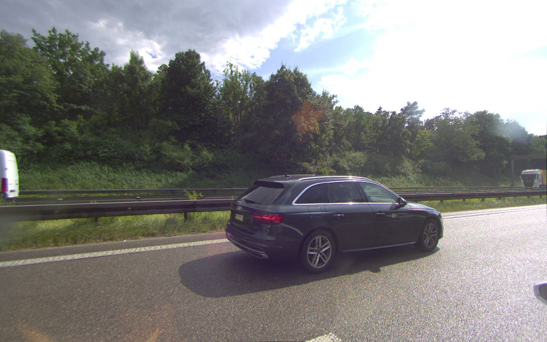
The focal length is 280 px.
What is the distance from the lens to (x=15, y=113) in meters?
27.7

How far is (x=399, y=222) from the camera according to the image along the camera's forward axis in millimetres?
5230

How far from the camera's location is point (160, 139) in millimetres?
34892

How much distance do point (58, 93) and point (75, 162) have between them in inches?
949

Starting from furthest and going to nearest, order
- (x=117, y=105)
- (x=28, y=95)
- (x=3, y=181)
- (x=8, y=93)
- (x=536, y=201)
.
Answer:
(x=117, y=105), (x=28, y=95), (x=8, y=93), (x=536, y=201), (x=3, y=181)

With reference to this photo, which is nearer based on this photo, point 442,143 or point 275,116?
point 275,116

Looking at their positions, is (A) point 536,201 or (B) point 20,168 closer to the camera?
(B) point 20,168

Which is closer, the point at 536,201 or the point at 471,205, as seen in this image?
the point at 471,205

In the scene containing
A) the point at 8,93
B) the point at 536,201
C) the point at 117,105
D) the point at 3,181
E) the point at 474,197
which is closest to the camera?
the point at 3,181

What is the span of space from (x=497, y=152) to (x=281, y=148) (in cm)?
6119

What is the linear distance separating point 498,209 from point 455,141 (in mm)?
56648

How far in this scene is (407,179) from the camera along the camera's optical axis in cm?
5020

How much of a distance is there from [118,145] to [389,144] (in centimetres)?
4631

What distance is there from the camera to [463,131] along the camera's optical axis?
60220 mm

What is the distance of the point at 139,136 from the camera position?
114 feet

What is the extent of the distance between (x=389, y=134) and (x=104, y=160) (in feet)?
156

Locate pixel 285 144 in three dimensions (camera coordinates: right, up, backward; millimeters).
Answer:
(1210, 3392, -35204)

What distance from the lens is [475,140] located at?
60.7m

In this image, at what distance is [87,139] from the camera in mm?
28913

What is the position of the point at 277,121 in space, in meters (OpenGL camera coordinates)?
(0.22, 6.85, -38.82)

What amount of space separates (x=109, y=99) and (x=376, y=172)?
42.2m

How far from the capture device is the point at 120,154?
3004cm

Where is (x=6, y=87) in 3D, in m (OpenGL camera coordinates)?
(-26.31, 8.07, -27.38)
